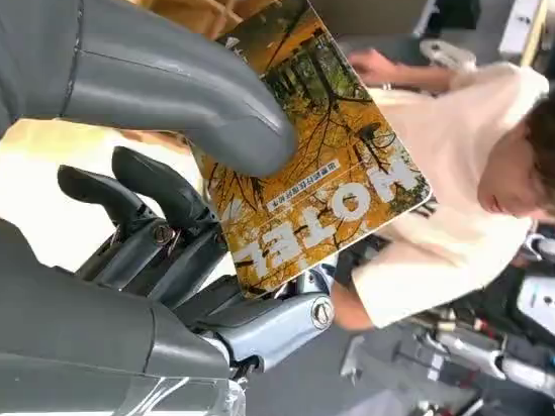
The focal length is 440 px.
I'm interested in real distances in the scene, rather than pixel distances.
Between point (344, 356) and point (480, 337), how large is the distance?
1760 mm

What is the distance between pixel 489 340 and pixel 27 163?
198.8cm

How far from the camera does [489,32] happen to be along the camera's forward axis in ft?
9.018

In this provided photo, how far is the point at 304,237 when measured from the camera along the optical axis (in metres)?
0.117

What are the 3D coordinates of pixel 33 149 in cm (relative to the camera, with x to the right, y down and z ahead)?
(-18.3, -4.4, 33.3)

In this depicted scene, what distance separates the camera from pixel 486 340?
1.864 metres

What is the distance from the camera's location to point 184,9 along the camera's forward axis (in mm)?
323

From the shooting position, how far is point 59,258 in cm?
38.7

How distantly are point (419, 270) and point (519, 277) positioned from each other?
1.178 m

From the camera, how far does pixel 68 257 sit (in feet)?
1.295

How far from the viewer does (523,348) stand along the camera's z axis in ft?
5.901

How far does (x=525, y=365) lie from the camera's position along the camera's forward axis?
1725 millimetres

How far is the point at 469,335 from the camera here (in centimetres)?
191.2

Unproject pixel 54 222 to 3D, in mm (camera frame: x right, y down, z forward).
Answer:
(-188, 12, 374)

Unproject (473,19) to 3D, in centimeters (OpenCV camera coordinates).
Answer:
(126.8, -121.8, 278.7)
